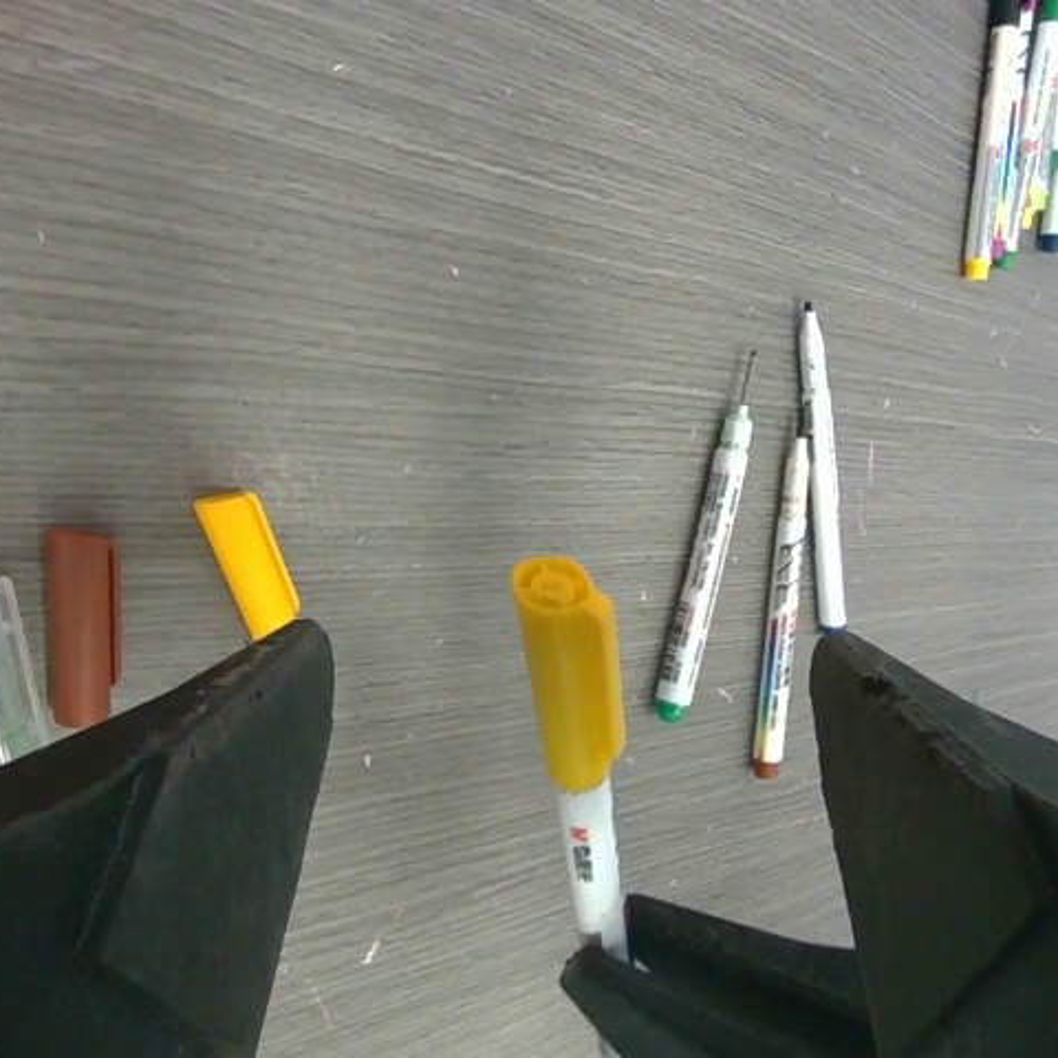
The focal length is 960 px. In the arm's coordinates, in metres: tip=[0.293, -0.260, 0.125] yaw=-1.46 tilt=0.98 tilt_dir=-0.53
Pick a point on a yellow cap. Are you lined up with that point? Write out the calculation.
Yellow cap: at (567, 616)
Going straight down, the gripper lands at: (567, 649)
Offset right in the image ≈ -0.009 m
Offset up in the image ≈ 0.009 m
Image right, in the arm's axes = (cos(yaw), sin(yaw)) = (cos(-1.46), sin(-1.46)) = (0.111, -0.994)
Image up, in the arm's axes = (-sin(yaw), cos(yaw)) = (0.994, 0.111)
Move = offset right × image right + offset up × image up = -0.009 × (0.111, -0.994) + 0.009 × (0.994, 0.111) = (0.008, 0.010) m
New position = tip + move = (0.293, -0.260) + (0.008, 0.010) = (0.301, -0.250) m
Distance to move = √(0.008² + 0.010²) = 0.013 m
Lined up (within 0.02 m)? 0.013 < 0.02, so yes
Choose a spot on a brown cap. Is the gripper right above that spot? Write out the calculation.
Brown cap: at (80, 552)
Going straight down, the gripper lands at: (567, 649)
Offset right in the image ≈ -0.044 m
Offset up in the image ≈ 0.008 m
Image right, in the arm's axes = (cos(yaw), sin(yaw)) = (cos(-1.46), sin(-1.46)) = (0.111, -0.994)
Image up, in the arm's axes = (-sin(yaw), cos(yaw)) = (0.994, 0.111)
Move = offset right × image right + offset up × image up = -0.044 × (0.111, -0.994) + 0.008 × (0.994, 0.111) = (0.003, 0.045) m
New position = tip + move = (0.293, -0.260) + (0.003, 0.045) = (0.296, -0.215) m
Distance to move = √(0.003² + 0.045²) = 0.045 m
Lined up (within 0.02 m)? 0.045 ≥ 0.02, so no
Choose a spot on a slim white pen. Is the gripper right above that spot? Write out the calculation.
Slim white pen: at (787, 541)
Going straight down, the gripper lands at: (567, 649)
Offset right in the image ≈ 0.188 m
Offset up in the image ≈ -0.012 m, ignoring height (the point only appears above the landing spot because of the viewpoint)
Image right, in the arm's axes = (cos(yaw), sin(yaw)) = (cos(-1.46), sin(-1.46)) = (0.111, -0.994)
Image up, in the arm's axes = (-sin(yaw), cos(yaw)) = (0.994, 0.111)
Move = offset right × image right + offset up × image up = 0.188 × (0.111, -0.994) + (-0.012) × (0.994, 0.111) = (0.009, -0.188) m
New position = tip + move = (0.293, -0.260) + (0.009, -0.188) = (0.302, -0.448) m
Distance to move = √(0.009² + (-0.188)²) = 0.188 m
Lined up (within 0.02 m)? 0.188 ≥ 0.02, so no
